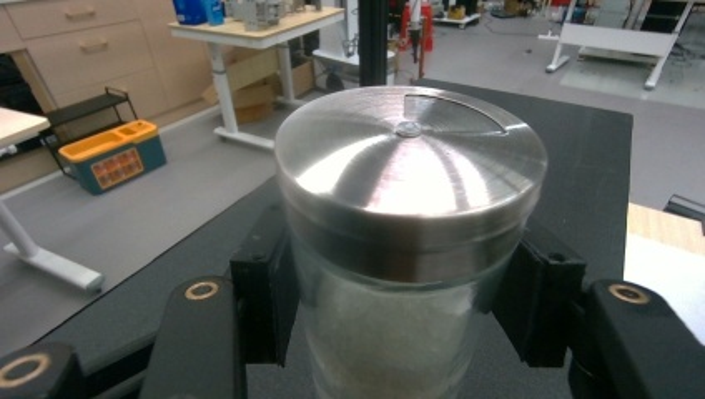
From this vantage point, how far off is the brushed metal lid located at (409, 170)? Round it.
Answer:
0.07 m
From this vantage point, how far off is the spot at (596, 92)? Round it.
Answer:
2.81 m
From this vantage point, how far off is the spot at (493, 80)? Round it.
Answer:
3.03 m
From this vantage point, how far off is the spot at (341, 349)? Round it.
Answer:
0.08 m
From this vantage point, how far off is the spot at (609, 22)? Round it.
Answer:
3.13 m
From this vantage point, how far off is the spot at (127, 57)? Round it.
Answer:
2.05 m
